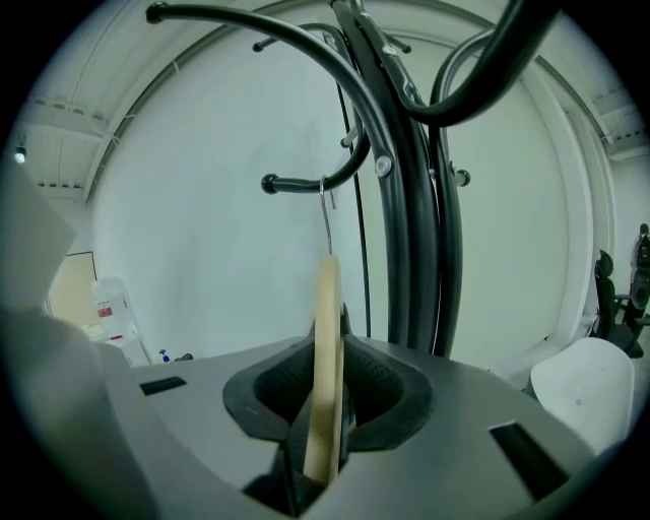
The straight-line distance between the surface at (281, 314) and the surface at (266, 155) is 17 inches.
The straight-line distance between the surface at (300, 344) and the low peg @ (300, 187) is 5 inches.
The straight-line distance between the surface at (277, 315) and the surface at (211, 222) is 13 inches.
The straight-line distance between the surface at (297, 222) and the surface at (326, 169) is 6 inches.
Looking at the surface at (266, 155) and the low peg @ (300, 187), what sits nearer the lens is the low peg @ (300, 187).
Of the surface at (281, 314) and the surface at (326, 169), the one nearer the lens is the surface at (326, 169).
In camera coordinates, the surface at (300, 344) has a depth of 3 inches.
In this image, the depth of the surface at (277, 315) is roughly 16 inches.
